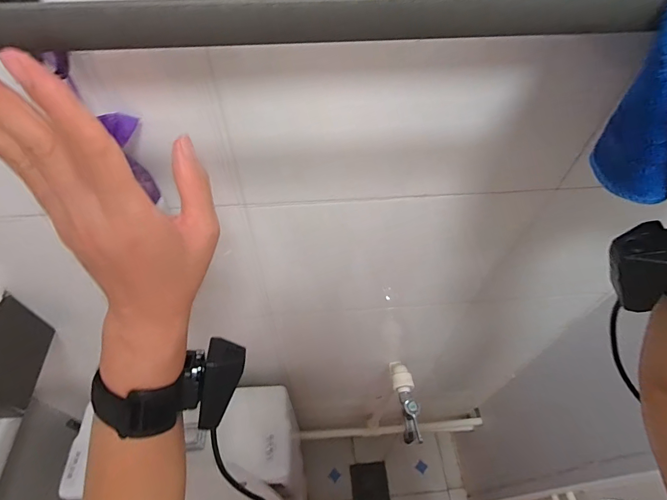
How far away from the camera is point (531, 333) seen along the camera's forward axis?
79.1 cm

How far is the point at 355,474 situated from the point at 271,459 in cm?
74.5

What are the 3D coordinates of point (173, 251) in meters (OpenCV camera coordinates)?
(-0.092, 0.001, 0.221)

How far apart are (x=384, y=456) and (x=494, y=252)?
1.025 m

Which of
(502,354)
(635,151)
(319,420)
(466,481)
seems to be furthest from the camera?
(466,481)

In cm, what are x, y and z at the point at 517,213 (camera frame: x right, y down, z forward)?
(24.5, -4.9, 52.4)

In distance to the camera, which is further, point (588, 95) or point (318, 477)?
point (318, 477)

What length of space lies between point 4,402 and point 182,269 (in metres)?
0.447

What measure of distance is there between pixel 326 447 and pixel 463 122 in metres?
1.242

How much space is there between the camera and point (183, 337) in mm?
264

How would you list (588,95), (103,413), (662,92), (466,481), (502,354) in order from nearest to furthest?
1. (662,92)
2. (103,413)
3. (588,95)
4. (502,354)
5. (466,481)

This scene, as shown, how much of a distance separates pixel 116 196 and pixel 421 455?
1.396m

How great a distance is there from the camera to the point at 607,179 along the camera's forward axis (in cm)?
24.7

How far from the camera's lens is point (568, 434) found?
34.70 inches

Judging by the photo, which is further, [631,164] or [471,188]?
[471,188]

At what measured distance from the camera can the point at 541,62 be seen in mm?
324

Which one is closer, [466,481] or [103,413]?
[103,413]

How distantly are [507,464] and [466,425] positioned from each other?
0.494ft

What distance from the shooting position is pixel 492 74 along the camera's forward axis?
339 millimetres

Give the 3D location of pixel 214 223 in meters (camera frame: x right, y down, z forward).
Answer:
(-0.077, -0.017, 0.246)

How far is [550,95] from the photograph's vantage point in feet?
1.121

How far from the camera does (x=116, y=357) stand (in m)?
0.252

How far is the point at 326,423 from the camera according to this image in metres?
1.079
